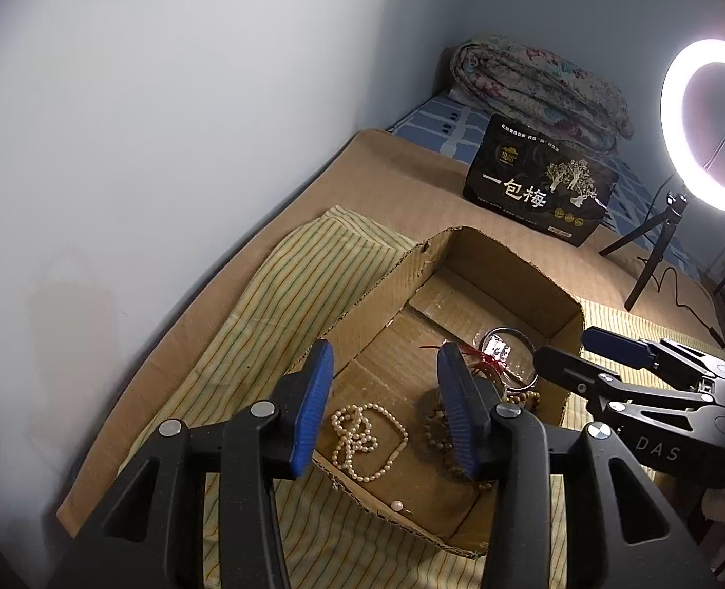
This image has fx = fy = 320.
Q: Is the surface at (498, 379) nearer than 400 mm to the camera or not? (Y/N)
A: Y
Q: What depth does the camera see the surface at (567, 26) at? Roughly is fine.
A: around 73 cm
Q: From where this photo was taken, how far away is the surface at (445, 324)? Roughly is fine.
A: around 29 cm
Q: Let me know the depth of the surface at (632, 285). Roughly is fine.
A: around 41 cm
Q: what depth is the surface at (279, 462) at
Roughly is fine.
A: around 7 cm
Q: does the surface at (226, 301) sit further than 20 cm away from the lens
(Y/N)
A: Y
